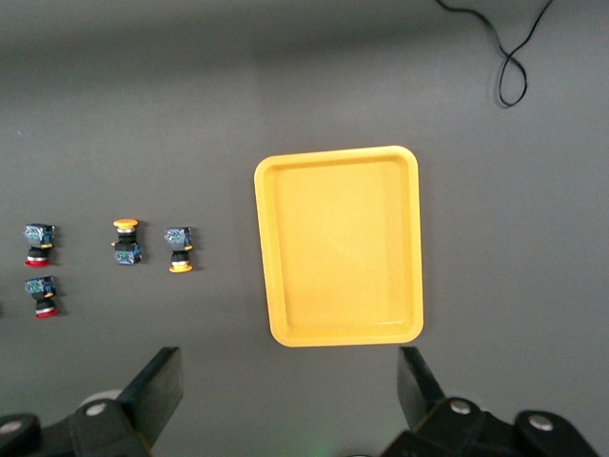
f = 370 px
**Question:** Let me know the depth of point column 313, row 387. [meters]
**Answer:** Roughly 0.698 m.

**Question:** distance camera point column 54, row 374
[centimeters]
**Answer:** Roughly 75.4 cm from the viewpoint.

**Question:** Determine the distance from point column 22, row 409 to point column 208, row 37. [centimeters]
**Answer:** Close to 84.6 cm.

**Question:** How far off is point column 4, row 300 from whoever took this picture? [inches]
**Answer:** Close to 29.0 in.

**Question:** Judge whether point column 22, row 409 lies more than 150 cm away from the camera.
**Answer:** no

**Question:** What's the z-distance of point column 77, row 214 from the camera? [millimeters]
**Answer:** Approximately 689 mm.

